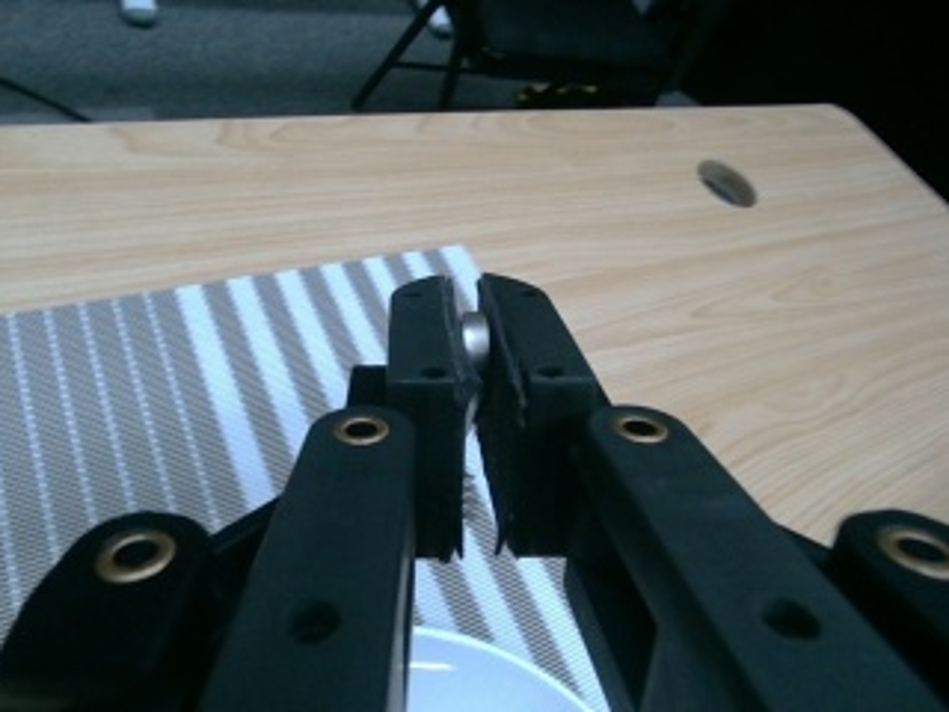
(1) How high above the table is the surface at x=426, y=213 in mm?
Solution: 0
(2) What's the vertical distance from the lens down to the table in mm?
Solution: 239
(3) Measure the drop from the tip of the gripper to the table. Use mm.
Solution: 158
